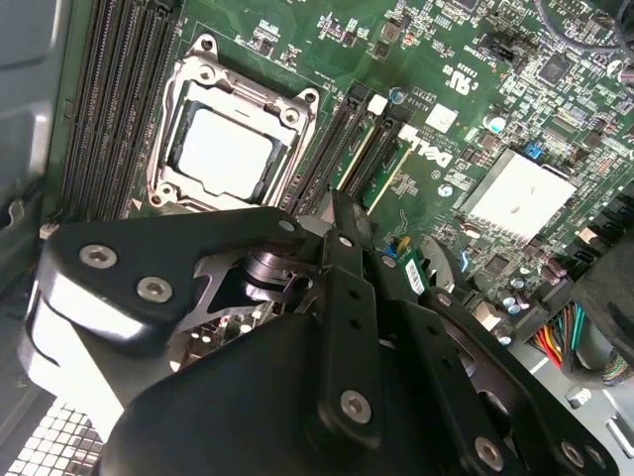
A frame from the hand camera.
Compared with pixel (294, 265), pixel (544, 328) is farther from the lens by 132mm.
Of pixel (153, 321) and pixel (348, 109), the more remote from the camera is pixel (348, 109).
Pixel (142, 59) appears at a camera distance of 192mm.
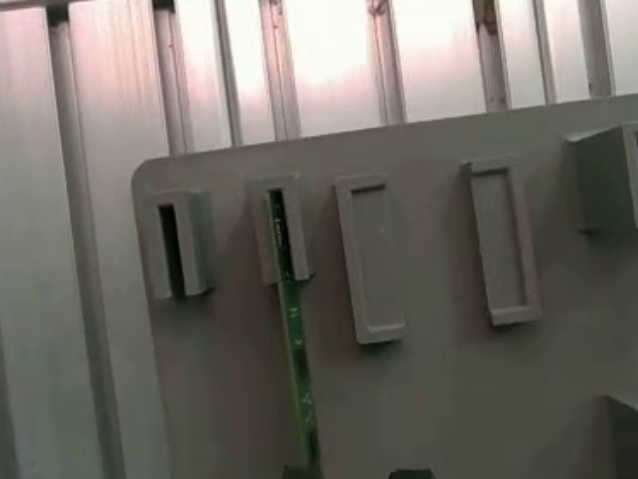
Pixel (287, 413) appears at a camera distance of 244mm.
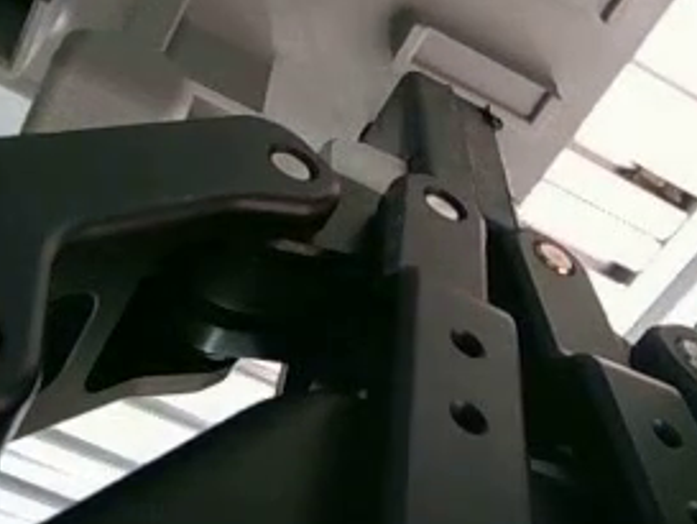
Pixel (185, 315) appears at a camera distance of 112mm.
